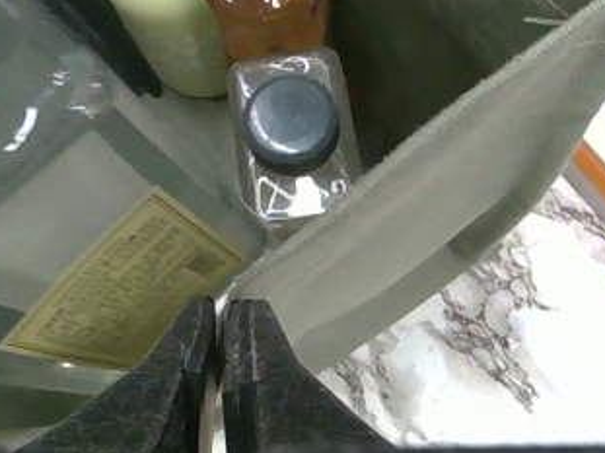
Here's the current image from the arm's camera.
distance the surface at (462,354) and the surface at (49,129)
Around 34.0 centimetres
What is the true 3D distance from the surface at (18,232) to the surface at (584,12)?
Around 11.6 centimetres
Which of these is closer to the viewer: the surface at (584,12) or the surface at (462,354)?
The surface at (584,12)
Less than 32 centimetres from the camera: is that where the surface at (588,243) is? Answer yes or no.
No
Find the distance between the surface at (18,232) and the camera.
Around 13.5 centimetres
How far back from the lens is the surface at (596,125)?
Around 45.4 centimetres
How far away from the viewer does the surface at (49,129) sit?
Around 12.6 centimetres
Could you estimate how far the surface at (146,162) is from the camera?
Around 15.1 centimetres
